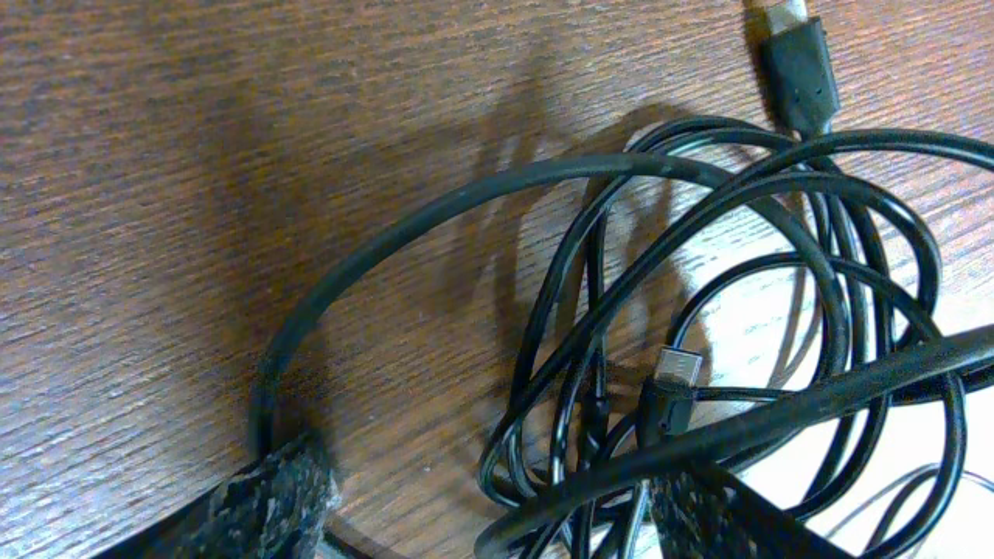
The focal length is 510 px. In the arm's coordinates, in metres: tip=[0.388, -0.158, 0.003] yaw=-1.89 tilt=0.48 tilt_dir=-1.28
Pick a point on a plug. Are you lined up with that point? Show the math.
Plug: pixel (795, 47)
Spot straight below the gripper: (464, 421)
Offset right in the picture ≈ 0.080 m
Offset up in the picture ≈ 0.084 m
Picture right, in the arm's axes = (cos(yaw), sin(yaw)) = (cos(-1.89), sin(-1.89)) = (-0.314, -0.949)
Picture up, in the arm's axes = (-sin(yaw), cos(yaw)) = (0.949, -0.314)
Move = offset right × picture right + offset up × picture up = 0.080 × (-0.314, -0.949) + 0.084 × (0.949, -0.314) = (0.055, -0.102) m
New position = tip + move = (0.388, -0.158) + (0.055, -0.102) = (0.443, -0.260) m
Distance to move = √(0.055² + (-0.102)²) = 0.116 m
Lined up (within 0.02 m)? 0.116 ≥ 0.02, so no
